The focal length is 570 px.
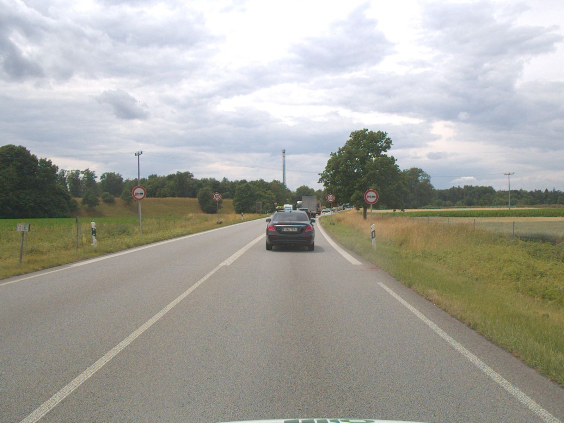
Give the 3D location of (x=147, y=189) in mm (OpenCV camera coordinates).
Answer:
(-7080, -1117, 30141)

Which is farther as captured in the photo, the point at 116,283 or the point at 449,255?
the point at 449,255

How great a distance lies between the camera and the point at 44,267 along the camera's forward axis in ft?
47.5

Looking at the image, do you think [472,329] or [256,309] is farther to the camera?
[256,309]

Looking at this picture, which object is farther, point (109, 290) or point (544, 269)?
point (544, 269)

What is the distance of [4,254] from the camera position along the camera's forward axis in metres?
23.0

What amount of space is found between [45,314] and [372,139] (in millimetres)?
68591

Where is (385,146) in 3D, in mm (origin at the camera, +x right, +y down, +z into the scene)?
(14007, -8345, 76596)

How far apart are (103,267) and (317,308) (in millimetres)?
8157

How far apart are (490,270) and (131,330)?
1220 centimetres

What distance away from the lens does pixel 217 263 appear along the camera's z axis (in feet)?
51.4

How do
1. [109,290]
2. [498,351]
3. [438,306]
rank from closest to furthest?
[498,351] < [438,306] < [109,290]

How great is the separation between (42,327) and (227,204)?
46.2 m

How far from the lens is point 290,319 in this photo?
7.74 metres

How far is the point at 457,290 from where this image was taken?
10.1 metres

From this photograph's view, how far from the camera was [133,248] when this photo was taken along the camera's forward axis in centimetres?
2204

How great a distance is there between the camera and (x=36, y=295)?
9983 millimetres

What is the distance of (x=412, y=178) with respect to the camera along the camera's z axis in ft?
252

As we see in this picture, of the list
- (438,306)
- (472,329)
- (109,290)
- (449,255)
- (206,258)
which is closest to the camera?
(472,329)

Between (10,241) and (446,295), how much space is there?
26.1 metres

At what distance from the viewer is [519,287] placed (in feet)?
41.4

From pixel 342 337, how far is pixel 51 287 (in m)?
6.61

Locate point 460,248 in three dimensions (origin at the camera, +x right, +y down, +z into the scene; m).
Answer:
(7.19, 1.41, 22.75)
